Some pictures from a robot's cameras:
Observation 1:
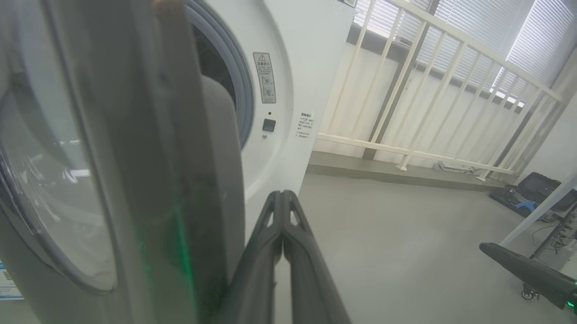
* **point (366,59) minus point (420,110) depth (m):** -0.25
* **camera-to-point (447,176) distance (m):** 1.84
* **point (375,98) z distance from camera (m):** 1.42
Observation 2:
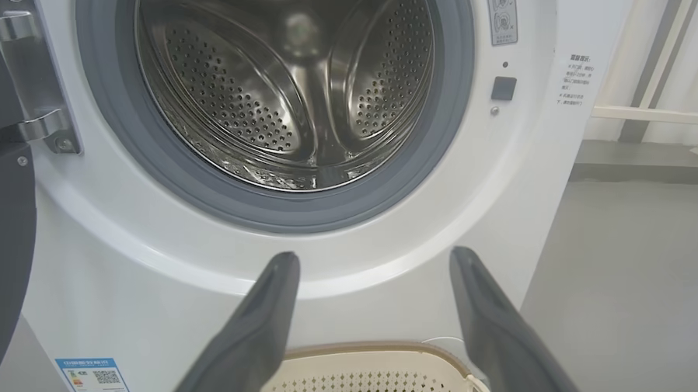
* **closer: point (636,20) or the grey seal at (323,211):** grey seal at (323,211)
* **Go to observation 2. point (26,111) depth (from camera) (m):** 0.32
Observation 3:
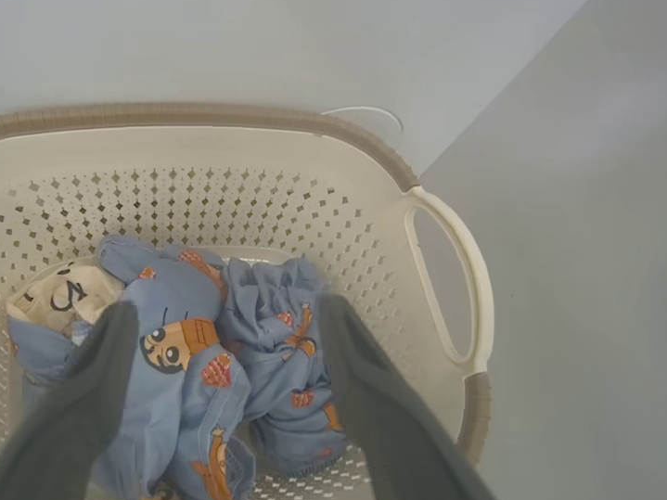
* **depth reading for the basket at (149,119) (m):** 0.25
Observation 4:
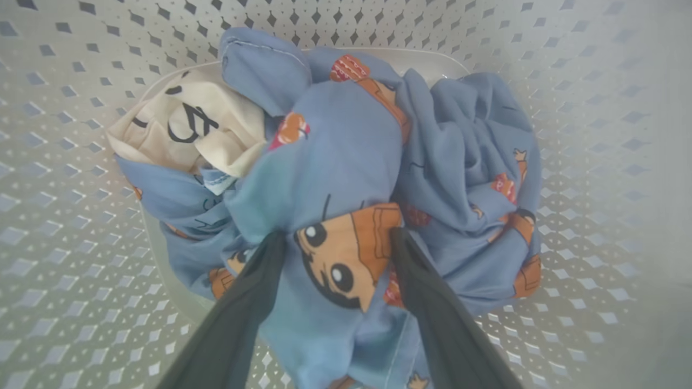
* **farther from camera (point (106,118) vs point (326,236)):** point (106,118)
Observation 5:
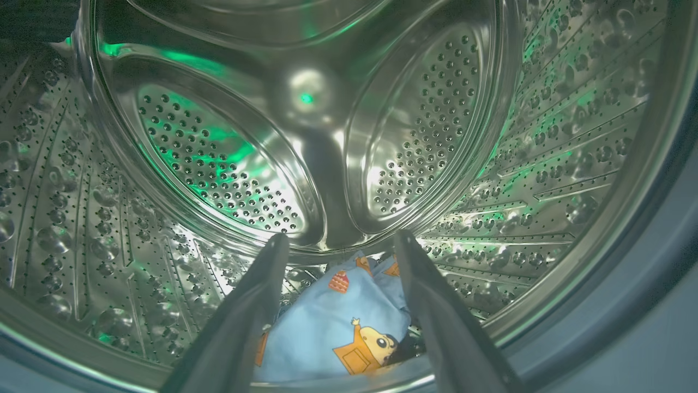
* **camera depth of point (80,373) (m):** 0.13
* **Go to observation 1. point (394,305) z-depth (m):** 0.69
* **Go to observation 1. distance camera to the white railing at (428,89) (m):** 1.44
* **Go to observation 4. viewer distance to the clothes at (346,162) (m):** 0.09
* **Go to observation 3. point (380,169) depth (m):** 0.30
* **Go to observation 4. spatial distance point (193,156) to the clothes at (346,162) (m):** 0.09
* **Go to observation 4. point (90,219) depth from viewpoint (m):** 0.12
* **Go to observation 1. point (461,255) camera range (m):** 1.04
